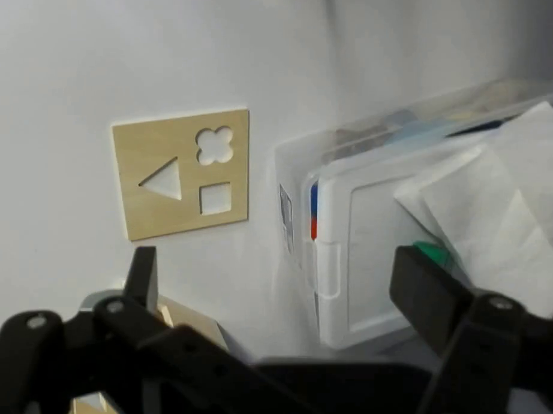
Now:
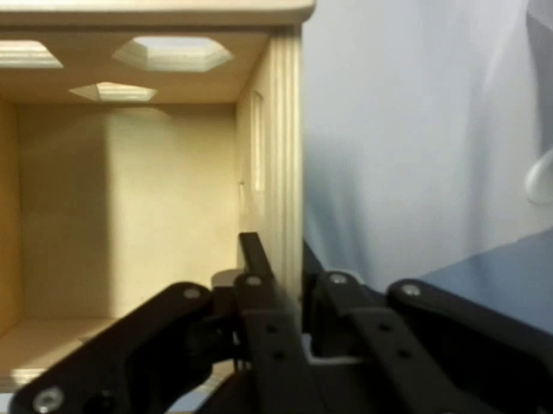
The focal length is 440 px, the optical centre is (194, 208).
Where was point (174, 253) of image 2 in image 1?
out of view
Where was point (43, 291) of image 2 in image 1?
out of view
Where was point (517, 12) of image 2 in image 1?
[280, 254]
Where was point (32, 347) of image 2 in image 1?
out of view
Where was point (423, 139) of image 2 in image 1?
[241, 322]
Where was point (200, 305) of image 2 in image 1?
on the gripper
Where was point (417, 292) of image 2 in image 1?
on the gripper
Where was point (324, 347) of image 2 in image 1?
on the gripper
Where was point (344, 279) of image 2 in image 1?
on the gripper
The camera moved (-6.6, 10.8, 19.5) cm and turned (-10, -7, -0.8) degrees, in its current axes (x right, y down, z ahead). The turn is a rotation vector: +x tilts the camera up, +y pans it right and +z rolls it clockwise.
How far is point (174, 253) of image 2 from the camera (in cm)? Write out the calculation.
Match in image 1: out of view, so can't triangulate
Depth by eye ≈ 24.6 cm
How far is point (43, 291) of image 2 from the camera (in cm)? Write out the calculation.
Match in image 1: out of view, so can't triangulate
Depth by eye ≈ 24.7 cm
